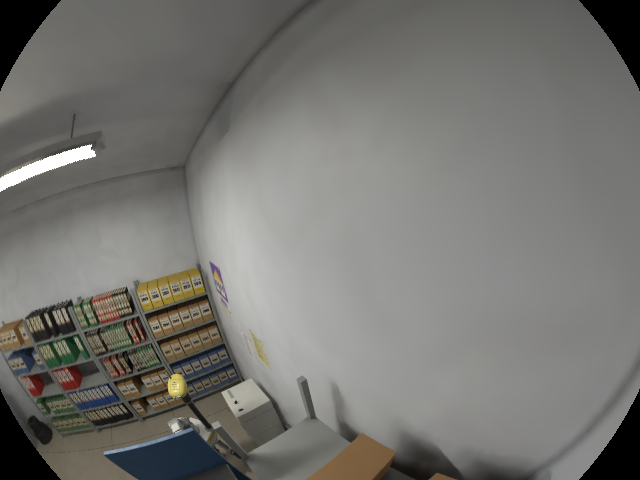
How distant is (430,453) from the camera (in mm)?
413

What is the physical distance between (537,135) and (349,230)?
456mm

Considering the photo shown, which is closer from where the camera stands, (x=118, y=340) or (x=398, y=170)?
(x=398, y=170)

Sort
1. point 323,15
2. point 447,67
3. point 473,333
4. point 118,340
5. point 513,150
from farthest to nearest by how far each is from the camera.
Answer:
point 118,340
point 323,15
point 473,333
point 447,67
point 513,150

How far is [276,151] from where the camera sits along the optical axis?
0.678 meters

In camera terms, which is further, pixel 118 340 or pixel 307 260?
pixel 118 340

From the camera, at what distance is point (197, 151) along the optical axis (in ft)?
5.339

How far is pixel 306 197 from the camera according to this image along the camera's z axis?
2.011 feet

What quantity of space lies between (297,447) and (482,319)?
864 mm

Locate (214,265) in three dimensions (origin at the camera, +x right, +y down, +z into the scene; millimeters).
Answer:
(-984, 238, 1809)

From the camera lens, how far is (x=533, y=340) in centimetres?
21.9

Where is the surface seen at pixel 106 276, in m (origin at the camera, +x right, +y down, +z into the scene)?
(-2.677, 0.458, 1.675)

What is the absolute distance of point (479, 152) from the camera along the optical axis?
0.261m

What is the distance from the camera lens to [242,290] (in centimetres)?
129.5

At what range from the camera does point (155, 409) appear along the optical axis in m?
1.670

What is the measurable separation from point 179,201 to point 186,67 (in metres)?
2.166

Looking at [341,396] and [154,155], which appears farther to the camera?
[154,155]

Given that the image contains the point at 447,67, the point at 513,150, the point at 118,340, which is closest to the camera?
the point at 513,150

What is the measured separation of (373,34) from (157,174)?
2843 mm

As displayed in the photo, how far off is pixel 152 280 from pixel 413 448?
2.962 metres

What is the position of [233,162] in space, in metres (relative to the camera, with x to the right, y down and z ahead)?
(-0.445, -0.398, 0.983)

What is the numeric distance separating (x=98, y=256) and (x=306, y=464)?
2975mm

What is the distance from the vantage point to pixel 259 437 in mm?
1476
